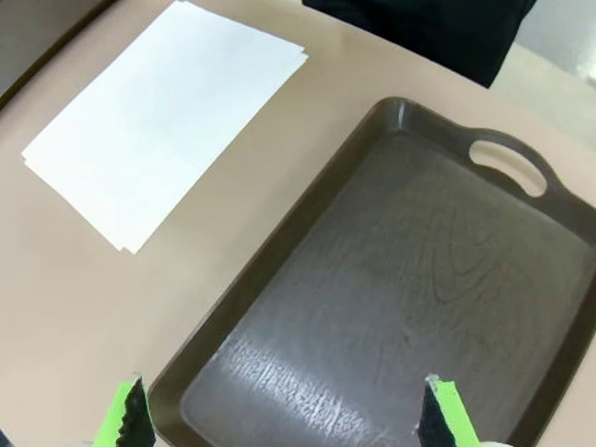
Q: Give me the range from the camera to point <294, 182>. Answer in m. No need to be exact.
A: 0.49 meters
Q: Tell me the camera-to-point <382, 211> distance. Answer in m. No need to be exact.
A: 0.46 meters
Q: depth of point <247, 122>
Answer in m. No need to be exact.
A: 0.52 meters
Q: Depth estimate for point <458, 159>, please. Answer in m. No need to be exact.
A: 0.47 meters
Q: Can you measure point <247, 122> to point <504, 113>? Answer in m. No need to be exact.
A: 0.28 meters
